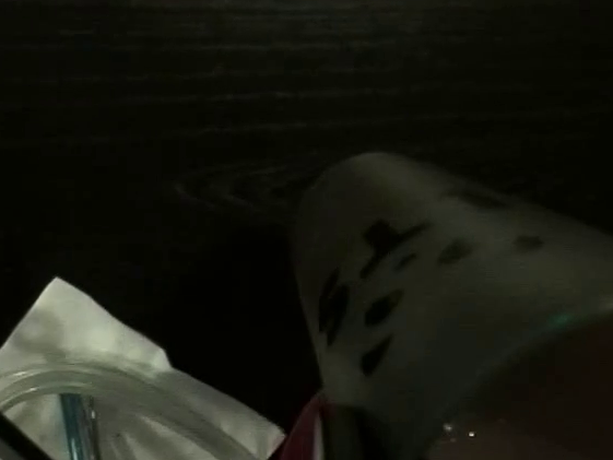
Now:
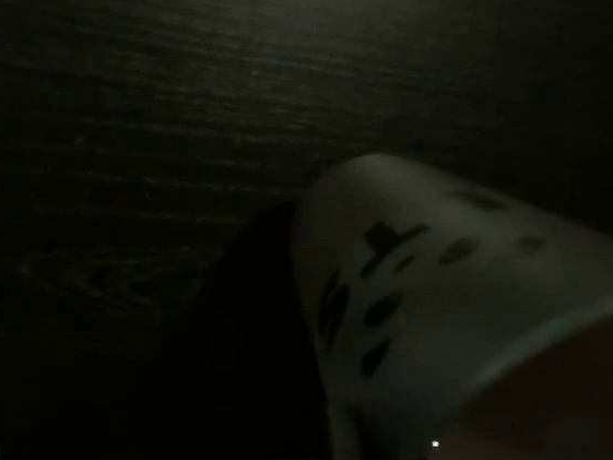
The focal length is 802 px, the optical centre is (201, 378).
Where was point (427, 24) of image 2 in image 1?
out of view
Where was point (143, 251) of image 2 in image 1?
[280, 160]
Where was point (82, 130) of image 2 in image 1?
[221, 58]
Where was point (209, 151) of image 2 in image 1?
[332, 61]
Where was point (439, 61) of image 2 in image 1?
out of view
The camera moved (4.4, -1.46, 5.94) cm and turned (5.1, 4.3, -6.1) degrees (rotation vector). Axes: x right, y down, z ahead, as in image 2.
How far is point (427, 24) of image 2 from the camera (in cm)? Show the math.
Match in image 1: out of view, so can't triangulate
Estimated depth ≈ 32.8 cm
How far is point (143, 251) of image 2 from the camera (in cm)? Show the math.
Match in image 1: (280, 160)
Lens distortion: small
Without the rotation = (280, 160) rotated by (-5.1, -4.3, 6.1) degrees = (237, 242)
Parallax in x = 237 - 143 = 94 px
Pixels from centre = 237 - 201 = 36 px
Depth = (focal length * move right - pixels from centre * move ahead) / parallax = (802 * 4.4 - 36 * 5.94) / 94 = (3528.8 - 213.84) / 94 = 3314.96 / 94 = 35.3 cm
